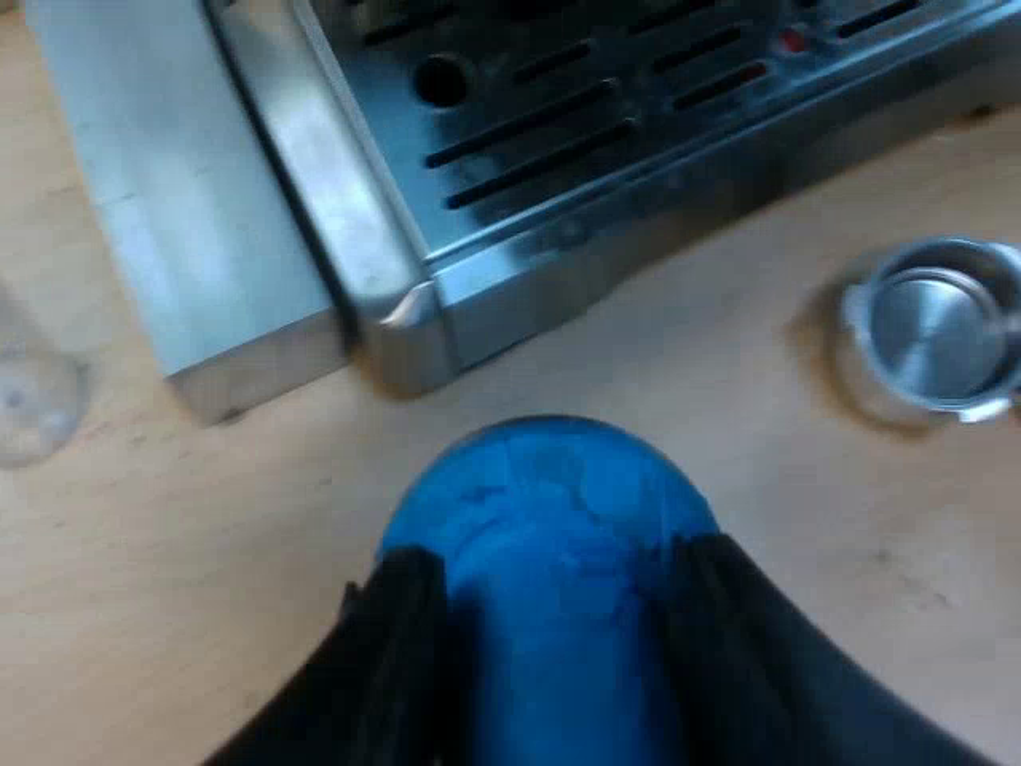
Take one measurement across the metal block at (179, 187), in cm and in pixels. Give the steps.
Physical span ~ 5.2 cm
Opposite edges: (101, 222), (262, 152)
Apparent span = sqrt((262 - 101)**2 + (222 - 152)**2) = 176 px
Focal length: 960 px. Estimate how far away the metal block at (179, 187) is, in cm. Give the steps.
Distance from the camera = focal length * physical span / apparent span = 960 * 5.2 / 176 = 28.4 cm
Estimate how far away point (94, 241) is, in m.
0.344
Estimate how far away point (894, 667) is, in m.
0.322
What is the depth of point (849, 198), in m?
0.371
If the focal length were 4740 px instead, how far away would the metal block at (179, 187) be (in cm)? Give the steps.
Distance from the camera = focal length * physical span / apparent span = 4740 * 5.2 / 176 = 140.0 cm
